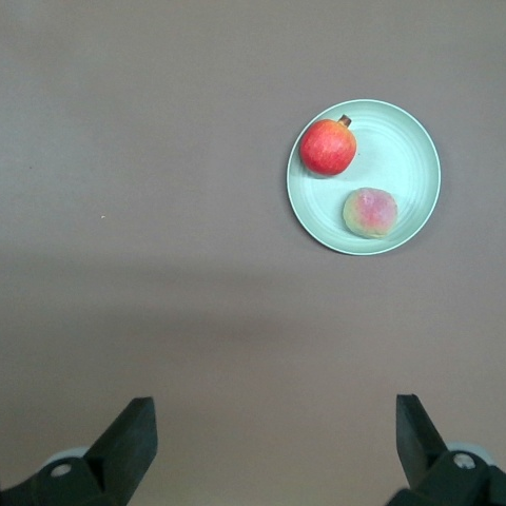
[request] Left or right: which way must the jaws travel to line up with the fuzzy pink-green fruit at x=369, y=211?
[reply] Right.
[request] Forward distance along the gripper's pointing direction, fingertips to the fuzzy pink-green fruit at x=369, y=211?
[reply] 40.0 cm.
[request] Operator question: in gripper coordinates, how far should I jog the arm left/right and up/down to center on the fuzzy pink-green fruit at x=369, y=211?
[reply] 10.5 cm to the right, then 7.3 cm up.
